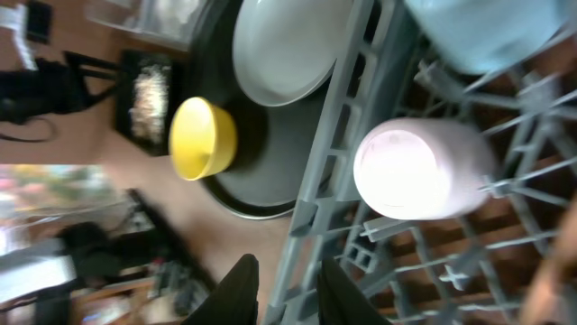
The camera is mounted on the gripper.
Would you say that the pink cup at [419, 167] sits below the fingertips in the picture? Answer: no
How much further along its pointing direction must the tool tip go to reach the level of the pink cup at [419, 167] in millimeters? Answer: 73
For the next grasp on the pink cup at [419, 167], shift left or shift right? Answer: right
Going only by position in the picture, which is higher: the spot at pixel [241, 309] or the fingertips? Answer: the fingertips
